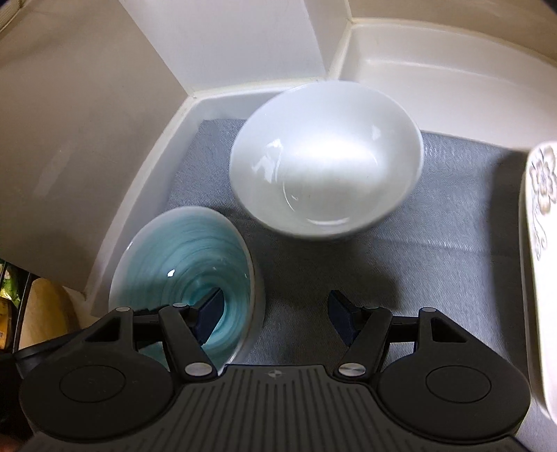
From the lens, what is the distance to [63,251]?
5.98 inches

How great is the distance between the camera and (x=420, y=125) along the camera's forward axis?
0.638 feet

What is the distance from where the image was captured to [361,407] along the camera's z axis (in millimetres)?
43

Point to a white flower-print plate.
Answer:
(543, 264)

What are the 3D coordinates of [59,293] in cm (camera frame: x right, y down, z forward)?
(-29.2, 8.3, 25.6)

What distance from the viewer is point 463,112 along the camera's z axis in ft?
0.607

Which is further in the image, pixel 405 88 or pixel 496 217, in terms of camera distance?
pixel 405 88

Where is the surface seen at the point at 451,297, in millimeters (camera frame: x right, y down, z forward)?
(111, 41, 134)

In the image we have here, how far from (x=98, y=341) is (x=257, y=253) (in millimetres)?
136

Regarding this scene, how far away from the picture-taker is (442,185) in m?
0.163

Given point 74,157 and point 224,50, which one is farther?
point 224,50

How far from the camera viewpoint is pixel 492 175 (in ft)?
0.486

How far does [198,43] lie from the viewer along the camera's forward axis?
0.171m

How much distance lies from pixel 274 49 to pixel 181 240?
0.528 ft

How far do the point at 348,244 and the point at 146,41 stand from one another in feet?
0.801

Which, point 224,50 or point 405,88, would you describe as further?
point 405,88

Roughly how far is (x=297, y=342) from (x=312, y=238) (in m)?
0.075

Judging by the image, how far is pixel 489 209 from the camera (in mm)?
142
